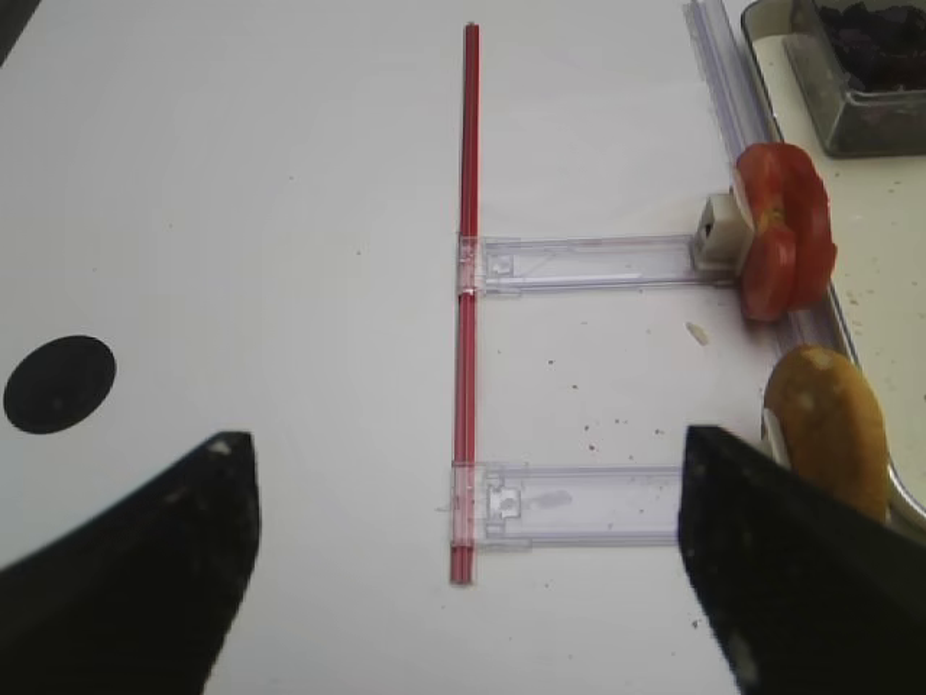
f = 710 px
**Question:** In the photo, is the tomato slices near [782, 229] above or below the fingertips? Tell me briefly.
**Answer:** In the photo, the tomato slices near [782, 229] is above the fingertips.

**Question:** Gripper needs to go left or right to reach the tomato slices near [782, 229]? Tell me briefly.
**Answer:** The tomato slices near [782, 229] lies to the gripper's right.

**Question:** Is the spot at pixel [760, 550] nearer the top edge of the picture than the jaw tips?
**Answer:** No.

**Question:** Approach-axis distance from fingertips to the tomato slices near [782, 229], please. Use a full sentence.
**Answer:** In the gripper's forward direction, the gap from the tips to the tomato slices near [782, 229] measures 22.6 centimeters.

